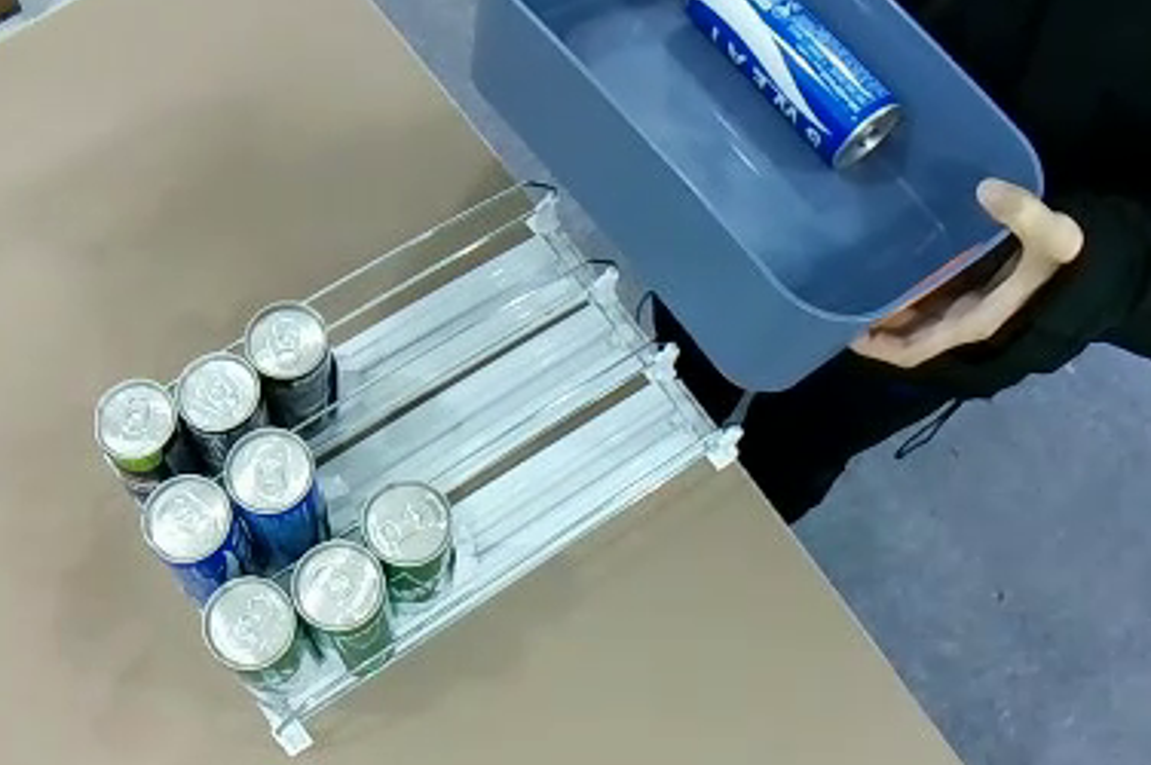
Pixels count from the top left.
how far away is the green can at [338, 579] from the blue-and-white can at [745, 10]
(A) 58.8 cm
(B) 39.5 cm

B

the green can at [338, 579] how wide
(A) 5.1 cm
(B) 22.7 cm
(C) 10.7 cm

A

what is distance of the green can at [338, 579] to the camera
(A) 114.5 cm
(B) 59.4 cm

B

